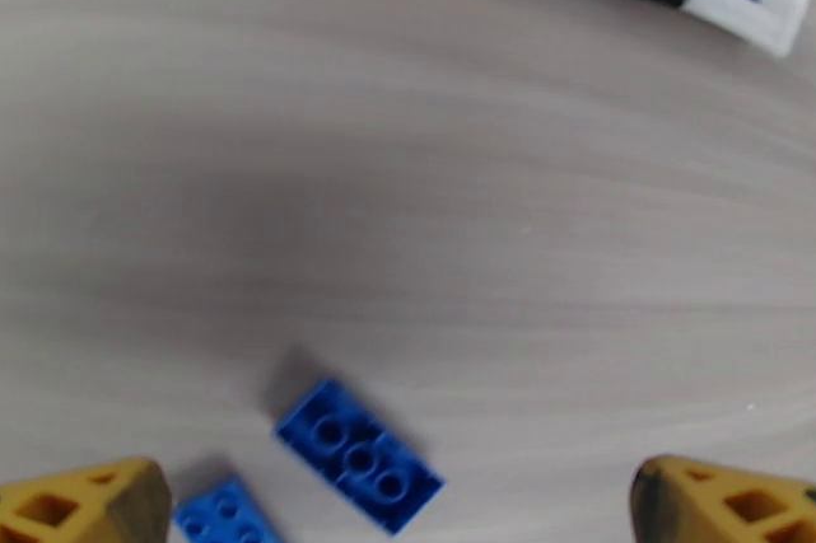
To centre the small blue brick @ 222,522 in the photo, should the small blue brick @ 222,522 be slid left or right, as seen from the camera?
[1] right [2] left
[1]
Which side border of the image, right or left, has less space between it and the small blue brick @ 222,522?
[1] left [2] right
[1]
